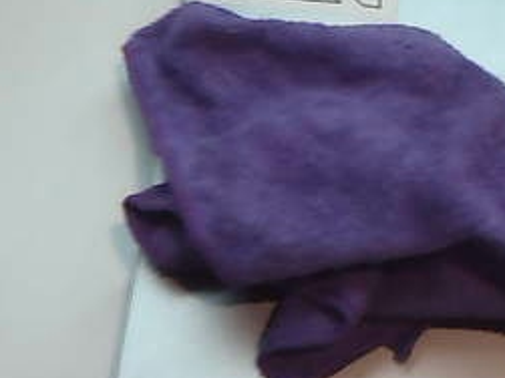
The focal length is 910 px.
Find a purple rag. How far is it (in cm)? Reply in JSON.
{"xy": [367, 183], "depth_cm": 30.1}
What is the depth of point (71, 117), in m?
0.394
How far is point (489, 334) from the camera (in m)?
0.338
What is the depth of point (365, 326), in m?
0.329
